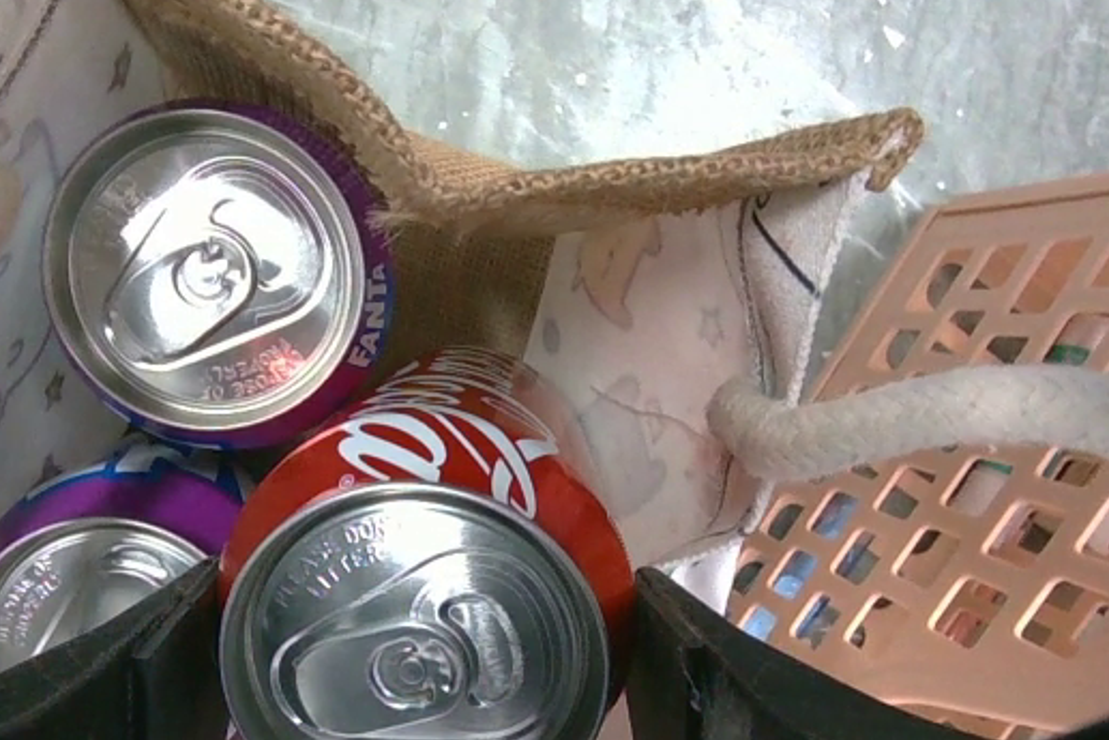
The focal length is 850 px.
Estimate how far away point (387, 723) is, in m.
0.114
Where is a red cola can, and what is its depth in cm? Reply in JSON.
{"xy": [425, 584], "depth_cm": 11.0}
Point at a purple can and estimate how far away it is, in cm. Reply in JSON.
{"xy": [222, 288], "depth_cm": 14.4}
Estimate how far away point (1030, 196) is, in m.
0.233
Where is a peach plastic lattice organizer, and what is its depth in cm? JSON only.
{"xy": [940, 580], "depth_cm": 19.6}
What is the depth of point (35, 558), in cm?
15.1
